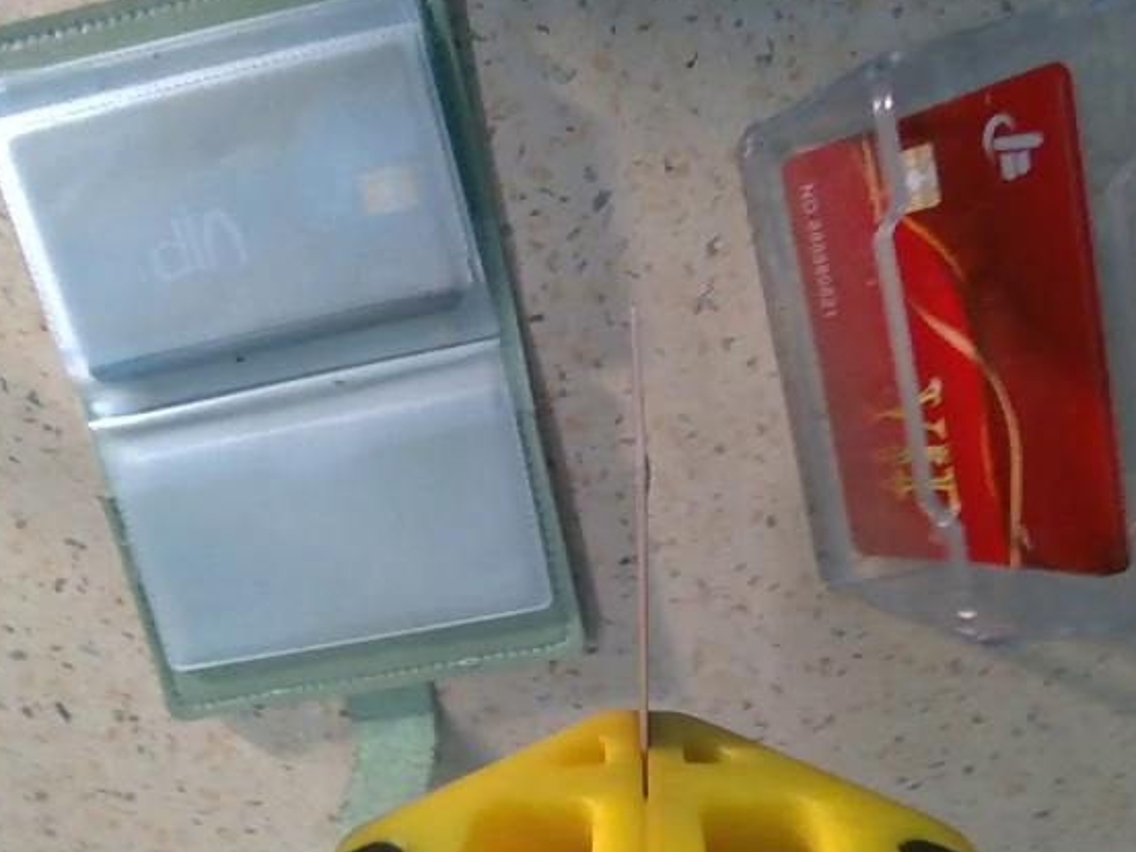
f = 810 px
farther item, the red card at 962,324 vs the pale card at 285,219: pale card
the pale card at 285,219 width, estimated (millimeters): 56
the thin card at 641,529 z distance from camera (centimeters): 18.8
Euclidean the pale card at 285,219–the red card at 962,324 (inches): 5.4
